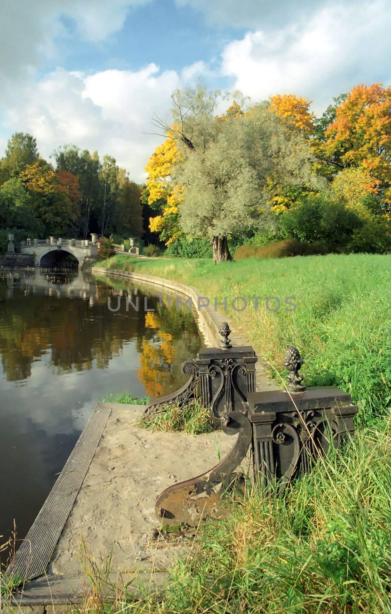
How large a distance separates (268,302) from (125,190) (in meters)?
58.1

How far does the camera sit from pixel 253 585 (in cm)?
207

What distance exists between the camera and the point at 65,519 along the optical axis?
10.3ft

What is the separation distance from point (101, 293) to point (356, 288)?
16327 mm

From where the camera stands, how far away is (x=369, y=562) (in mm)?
1827

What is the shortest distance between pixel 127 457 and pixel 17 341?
25.8 ft

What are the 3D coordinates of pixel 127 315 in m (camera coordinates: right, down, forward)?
(-2.30, 0.27, 15.18)

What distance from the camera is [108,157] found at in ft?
211

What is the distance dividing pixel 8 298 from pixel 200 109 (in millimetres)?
13345

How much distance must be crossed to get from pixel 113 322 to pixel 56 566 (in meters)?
11.3

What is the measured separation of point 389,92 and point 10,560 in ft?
108

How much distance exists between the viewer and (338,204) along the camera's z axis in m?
25.0

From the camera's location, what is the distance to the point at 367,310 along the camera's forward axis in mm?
5621

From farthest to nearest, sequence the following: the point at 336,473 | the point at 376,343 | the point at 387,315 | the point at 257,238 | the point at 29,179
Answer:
1. the point at 29,179
2. the point at 257,238
3. the point at 387,315
4. the point at 376,343
5. the point at 336,473

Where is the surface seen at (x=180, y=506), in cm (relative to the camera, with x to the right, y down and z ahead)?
(-10, 129, 293)

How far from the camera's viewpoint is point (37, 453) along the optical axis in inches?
196

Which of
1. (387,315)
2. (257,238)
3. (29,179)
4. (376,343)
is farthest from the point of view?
(29,179)

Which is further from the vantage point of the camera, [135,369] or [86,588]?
[135,369]

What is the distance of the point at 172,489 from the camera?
9.74ft

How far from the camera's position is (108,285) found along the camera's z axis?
2711cm

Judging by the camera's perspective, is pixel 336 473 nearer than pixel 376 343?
Yes

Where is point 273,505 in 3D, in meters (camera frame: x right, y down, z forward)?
(0.45, 1.13, 2.57)

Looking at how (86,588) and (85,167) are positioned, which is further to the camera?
(85,167)
